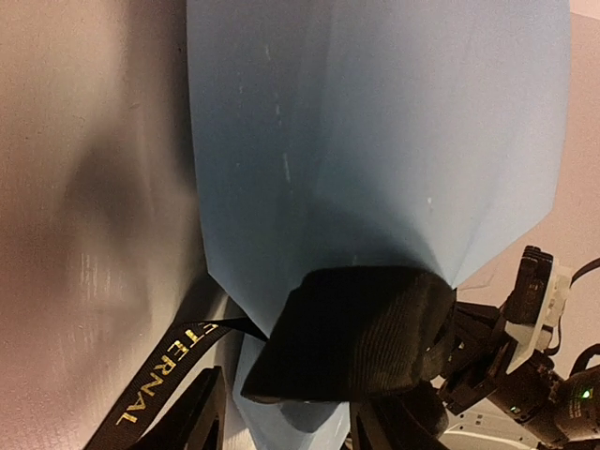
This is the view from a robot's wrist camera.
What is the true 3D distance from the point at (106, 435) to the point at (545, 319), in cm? 26.0 centimeters
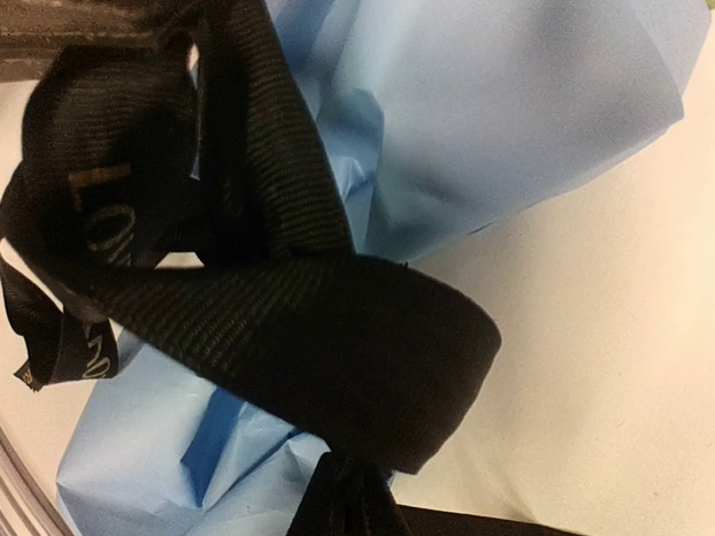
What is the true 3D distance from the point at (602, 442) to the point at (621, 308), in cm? 5.8 centimeters
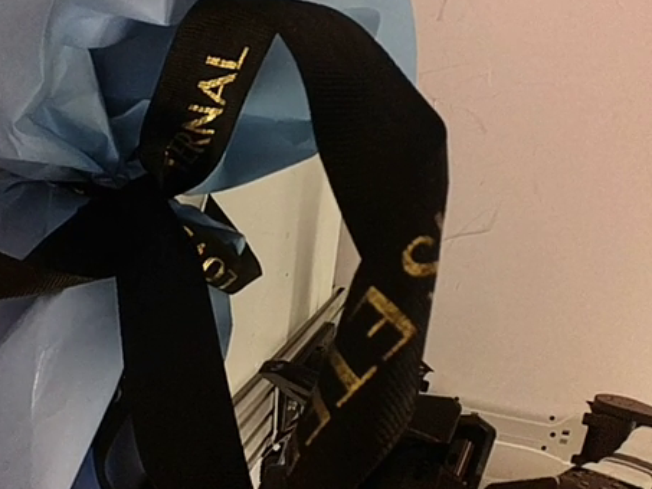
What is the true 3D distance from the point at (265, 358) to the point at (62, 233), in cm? 38.5 centimeters
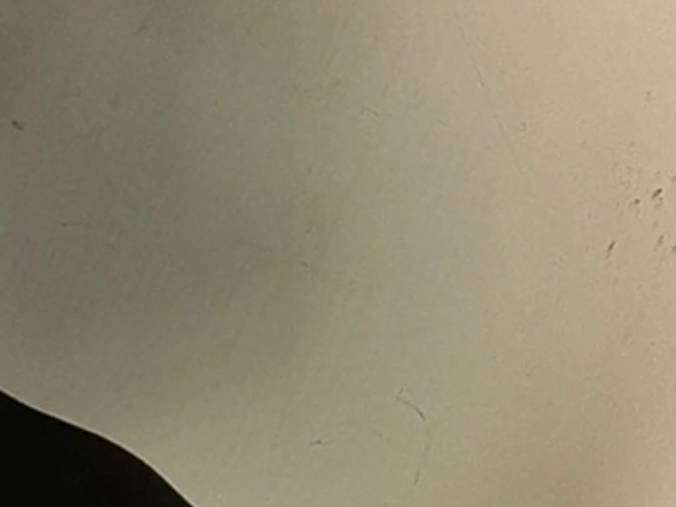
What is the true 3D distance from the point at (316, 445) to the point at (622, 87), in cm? 16.1 centimeters
